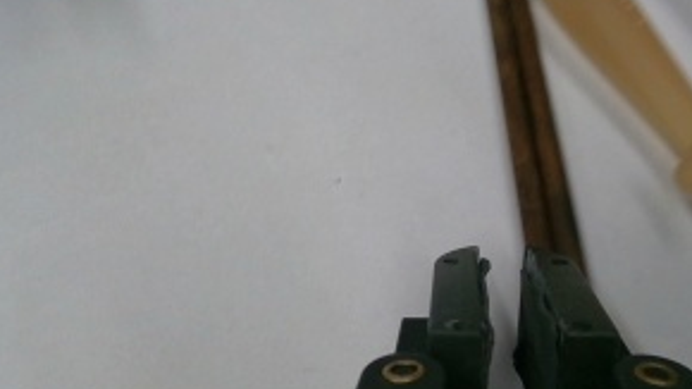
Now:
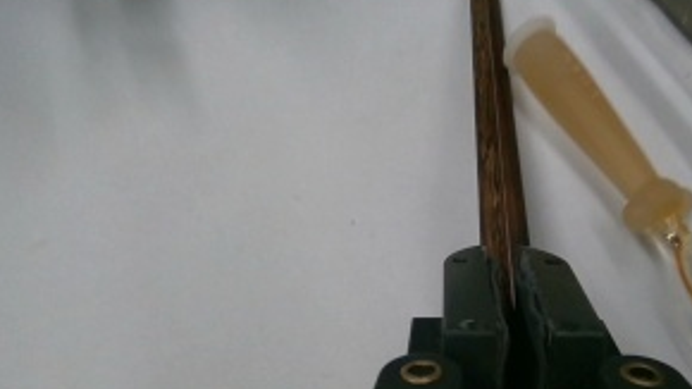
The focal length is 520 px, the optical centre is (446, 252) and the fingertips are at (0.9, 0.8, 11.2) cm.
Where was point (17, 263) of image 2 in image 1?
out of view
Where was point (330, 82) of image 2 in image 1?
[311, 6]
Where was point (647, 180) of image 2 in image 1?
out of view
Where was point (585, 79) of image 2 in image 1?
[626, 3]
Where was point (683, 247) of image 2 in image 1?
out of view
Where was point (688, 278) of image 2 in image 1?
out of view
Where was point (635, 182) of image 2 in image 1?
[690, 135]
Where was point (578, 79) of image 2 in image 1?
[617, 3]
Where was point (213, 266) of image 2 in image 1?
[167, 233]
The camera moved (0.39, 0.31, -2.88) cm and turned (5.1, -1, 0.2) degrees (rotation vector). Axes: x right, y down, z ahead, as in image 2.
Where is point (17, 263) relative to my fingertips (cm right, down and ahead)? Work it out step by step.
In image 1: out of view, so can't triangulate
Depth by eye ≈ 17.2 cm
Right of the camera ≈ -14.4 cm
Down from the camera ≈ 0.4 cm
Offset = (right, down, depth) - fingertips = (-14.4, 0.4, 17.2) - (0.9, 0.8, 11.2) = (-15.3, -0.4, 6.0) cm
Between the fingers? no
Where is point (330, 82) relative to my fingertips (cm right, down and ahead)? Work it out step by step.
In image 1: (311, 6)
Lens distortion: small
Without the rotation = (311, 6) rotated by (-5.1, 1, -0.2) degrees = (325, 62)
Parallax in y = 62 - 82 = -20 px
Pixels from centre = 62 - 252 = -190 px
Depth = (focal length · move down - pixels from centre · move ahead) / parallax = (520 · 0.31 - (-190) · (-2.88)) / (-20) = (161.2 - 547.2) / (-20) = -386 / (-20) = 19.3 cm
Right of the camera = (x - centre x) · depth / focal length = (330 - 446) · 19.3 / 520 = -4.3 cm
Down from the camera = (y - centre y) · depth / focal length = (82 - 252) · 19.3 / 520 = -6.3 cm
Offset = (right, down, depth) - fingertips = (-4.3, -6.3, 19.3) - (0.9, 0.8, 11.2) = (-5.2, -7.1, 8.1) cm
Between the fingers? no
